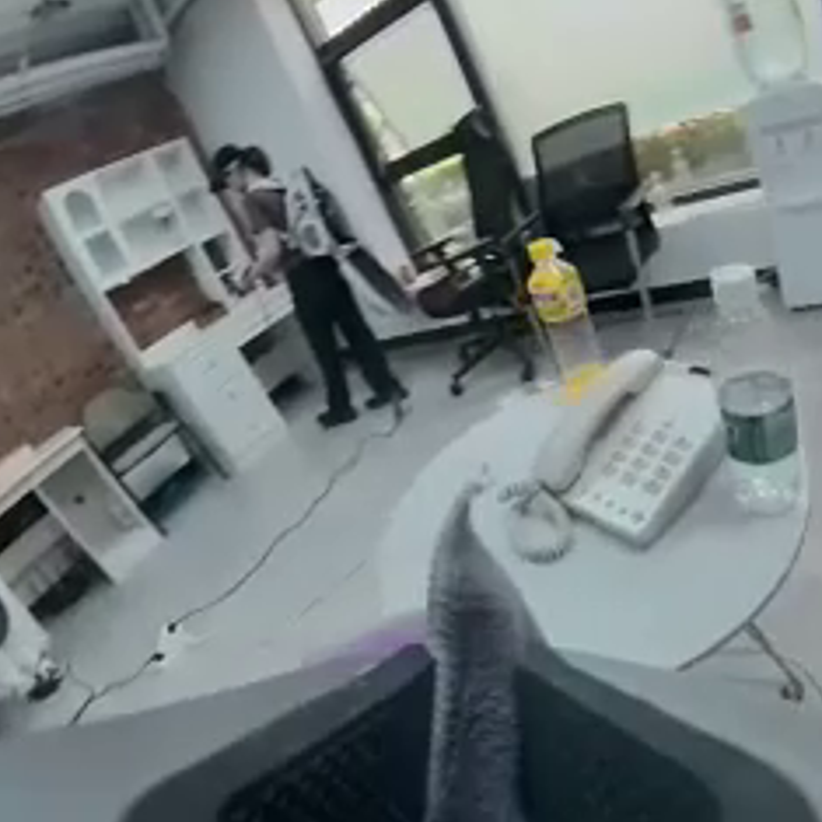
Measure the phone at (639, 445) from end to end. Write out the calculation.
Physical size ≈ 16.2 cm
Opposite edges: (572, 405), (701, 483)
Apparent size = √((701 − 572)² + (483 − 405)²) = 151 px
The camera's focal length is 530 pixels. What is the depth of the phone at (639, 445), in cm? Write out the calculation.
Depth = focal length × physical size / apparent size = 530 × 16.2 / 151 = 56.9 cm
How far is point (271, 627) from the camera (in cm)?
164.9
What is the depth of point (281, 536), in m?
2.139
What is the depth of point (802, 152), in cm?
160.3
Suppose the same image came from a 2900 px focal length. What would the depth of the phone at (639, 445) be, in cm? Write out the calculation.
Depth = focal length × physical size / apparent size = 2900 × 16.2 / 151 = 311.1 cm
